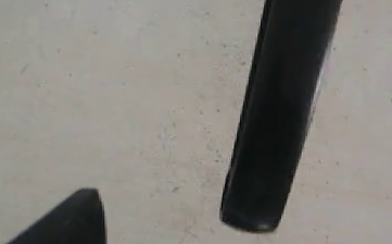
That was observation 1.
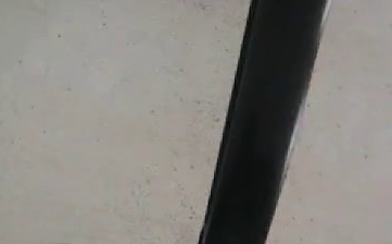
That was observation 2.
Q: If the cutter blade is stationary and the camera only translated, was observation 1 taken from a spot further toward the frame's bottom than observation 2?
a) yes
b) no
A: a
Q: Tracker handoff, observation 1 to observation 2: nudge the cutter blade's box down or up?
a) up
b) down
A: b
